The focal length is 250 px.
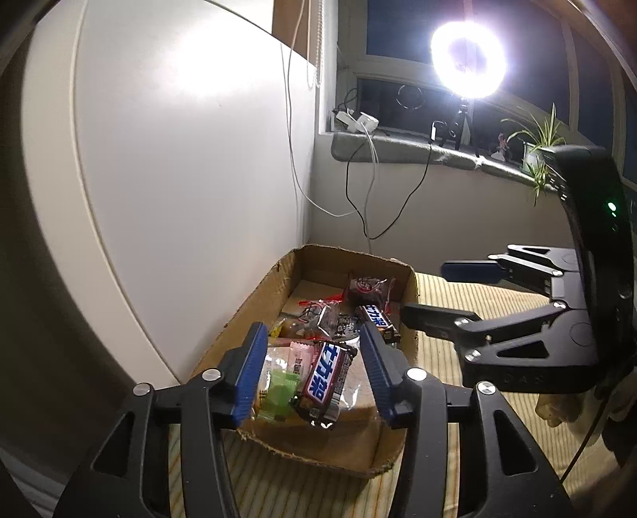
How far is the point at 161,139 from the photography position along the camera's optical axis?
14.8 centimetres

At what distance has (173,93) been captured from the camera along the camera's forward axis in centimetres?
13.9

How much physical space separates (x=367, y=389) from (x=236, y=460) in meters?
0.135

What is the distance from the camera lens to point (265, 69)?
0.884 ft

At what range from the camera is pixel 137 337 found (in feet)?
0.494

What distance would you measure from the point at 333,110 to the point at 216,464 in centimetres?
85.9

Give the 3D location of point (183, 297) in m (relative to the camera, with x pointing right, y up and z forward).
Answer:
(-0.132, -0.032, 0.221)

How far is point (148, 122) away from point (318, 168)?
1.877ft

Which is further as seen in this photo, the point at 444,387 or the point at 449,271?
the point at 449,271

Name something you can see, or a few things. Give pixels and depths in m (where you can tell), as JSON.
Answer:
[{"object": "potted plant", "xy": [536, 154]}, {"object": "cardboard box", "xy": [411, 289]}, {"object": "windowsill", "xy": [418, 150], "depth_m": 0.564}, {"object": "ring light", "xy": [469, 60]}]

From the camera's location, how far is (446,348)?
26.9 cm

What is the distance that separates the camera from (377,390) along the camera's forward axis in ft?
0.271

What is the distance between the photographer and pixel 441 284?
1.226ft

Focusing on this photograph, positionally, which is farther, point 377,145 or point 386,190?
point 386,190

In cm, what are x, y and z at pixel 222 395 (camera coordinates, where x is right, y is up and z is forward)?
(-3.2, -4.5, 7.1)

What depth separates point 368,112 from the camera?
47.46 inches

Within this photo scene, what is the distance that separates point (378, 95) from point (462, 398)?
151.0cm

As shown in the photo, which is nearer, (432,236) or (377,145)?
(377,145)
